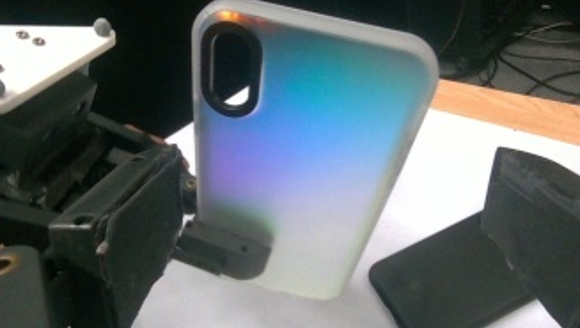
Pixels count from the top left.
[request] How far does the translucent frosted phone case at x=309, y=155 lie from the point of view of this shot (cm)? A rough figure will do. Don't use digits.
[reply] Fifteen centimetres.
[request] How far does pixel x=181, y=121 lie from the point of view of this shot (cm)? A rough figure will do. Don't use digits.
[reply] One hundred twenty-eight centimetres.
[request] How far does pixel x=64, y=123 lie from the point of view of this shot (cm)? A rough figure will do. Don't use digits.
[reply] Eighteen centimetres.
